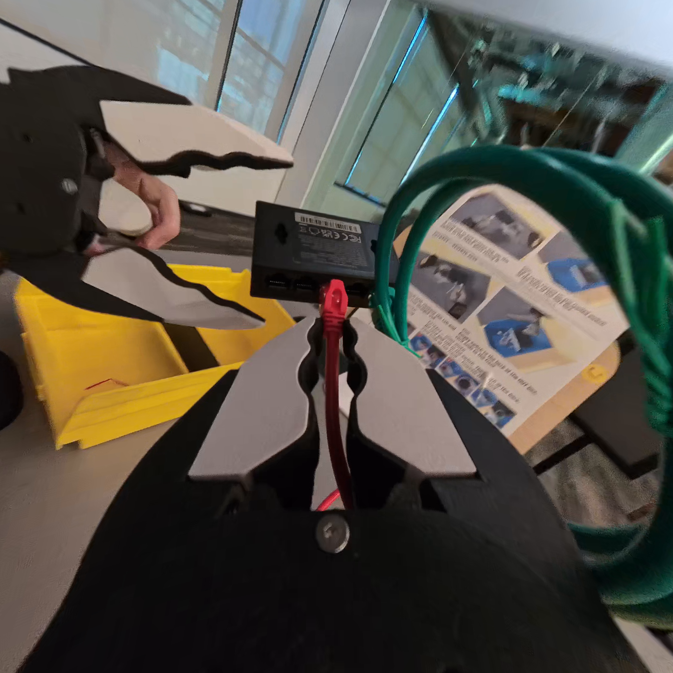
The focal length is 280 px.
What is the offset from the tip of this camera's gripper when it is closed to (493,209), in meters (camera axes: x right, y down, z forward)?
(0.244, -0.189, 0.291)

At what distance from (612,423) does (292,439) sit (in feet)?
3.271

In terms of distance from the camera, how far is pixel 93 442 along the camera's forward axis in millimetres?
290

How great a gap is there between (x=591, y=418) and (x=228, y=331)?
952 millimetres

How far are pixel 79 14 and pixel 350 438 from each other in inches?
117.41

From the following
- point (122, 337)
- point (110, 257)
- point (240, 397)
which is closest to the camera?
point (240, 397)

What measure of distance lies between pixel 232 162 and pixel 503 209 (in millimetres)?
429

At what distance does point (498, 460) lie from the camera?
67mm

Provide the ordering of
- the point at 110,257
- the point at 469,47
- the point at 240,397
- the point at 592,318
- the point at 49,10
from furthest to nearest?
1. the point at 469,47
2. the point at 49,10
3. the point at 592,318
4. the point at 110,257
5. the point at 240,397

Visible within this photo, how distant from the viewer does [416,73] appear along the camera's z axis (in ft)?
12.336

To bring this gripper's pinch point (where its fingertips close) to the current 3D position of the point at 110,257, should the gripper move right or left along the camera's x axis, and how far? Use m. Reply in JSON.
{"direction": "left", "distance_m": 0.115}

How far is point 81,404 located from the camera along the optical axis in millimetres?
235

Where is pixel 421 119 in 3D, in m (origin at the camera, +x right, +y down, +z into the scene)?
(1.346, -3.424, 4.452)

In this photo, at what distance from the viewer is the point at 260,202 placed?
15.9 centimetres

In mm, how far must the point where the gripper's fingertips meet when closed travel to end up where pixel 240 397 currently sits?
71

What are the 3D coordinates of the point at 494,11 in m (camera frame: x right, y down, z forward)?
(1.186, -2.433, 2.115)

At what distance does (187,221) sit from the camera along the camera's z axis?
8.455 feet

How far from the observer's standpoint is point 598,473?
8.436 feet

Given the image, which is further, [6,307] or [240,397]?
[6,307]

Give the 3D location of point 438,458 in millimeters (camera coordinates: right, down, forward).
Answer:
(24, 29, 67)

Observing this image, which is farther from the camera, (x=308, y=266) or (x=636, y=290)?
(x=308, y=266)

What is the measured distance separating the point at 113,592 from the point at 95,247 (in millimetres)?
179

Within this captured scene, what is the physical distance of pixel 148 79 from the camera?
2.083 metres

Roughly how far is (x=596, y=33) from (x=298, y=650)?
10.491 feet

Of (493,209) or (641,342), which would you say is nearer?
(641,342)

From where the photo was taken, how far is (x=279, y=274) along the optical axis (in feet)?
0.483

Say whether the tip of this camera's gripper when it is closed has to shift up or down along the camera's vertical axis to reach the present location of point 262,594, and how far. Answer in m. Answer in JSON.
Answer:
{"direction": "down", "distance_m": 0.046}
